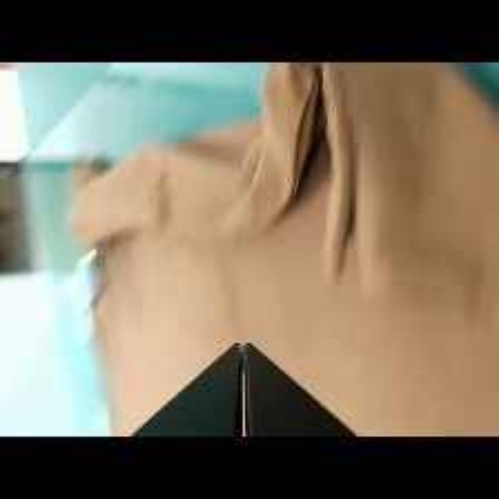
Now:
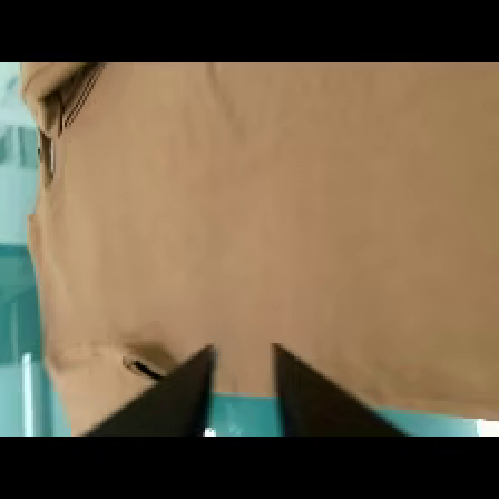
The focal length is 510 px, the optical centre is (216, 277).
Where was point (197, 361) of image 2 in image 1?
on the gripper
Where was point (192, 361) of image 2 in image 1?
on the gripper
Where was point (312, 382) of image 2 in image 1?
on the gripper
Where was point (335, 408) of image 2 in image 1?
on the gripper
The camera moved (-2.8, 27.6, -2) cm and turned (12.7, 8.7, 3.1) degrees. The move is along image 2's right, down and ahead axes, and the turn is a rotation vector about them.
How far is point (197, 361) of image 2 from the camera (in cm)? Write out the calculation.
Same point in image 1: it moves with the camera, so can't triangulate
Depth ≈ 15.2 cm
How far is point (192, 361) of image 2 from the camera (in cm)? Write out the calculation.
Same point in image 1: it moves with the camera, so can't triangulate
Depth ≈ 14.8 cm
